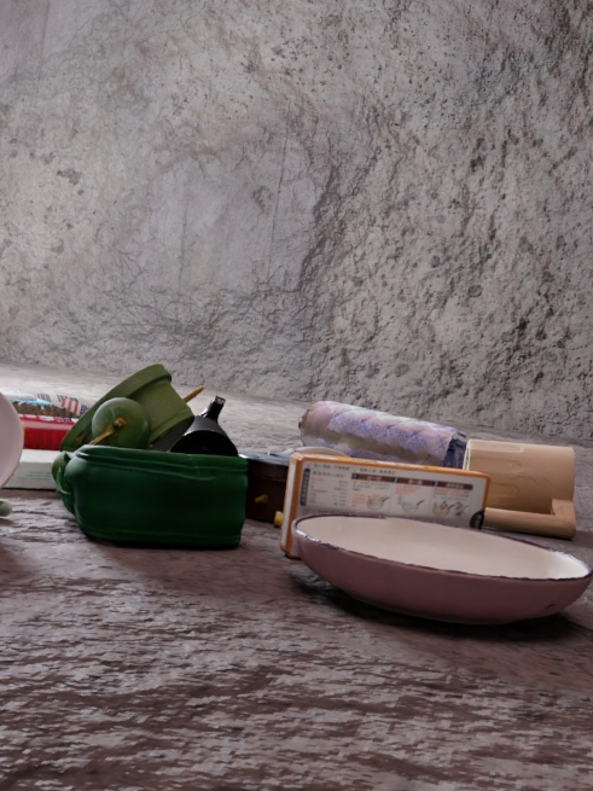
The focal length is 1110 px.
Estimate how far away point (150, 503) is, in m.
0.80
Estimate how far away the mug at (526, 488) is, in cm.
111.6
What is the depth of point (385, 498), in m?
0.81
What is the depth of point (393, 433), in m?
1.34
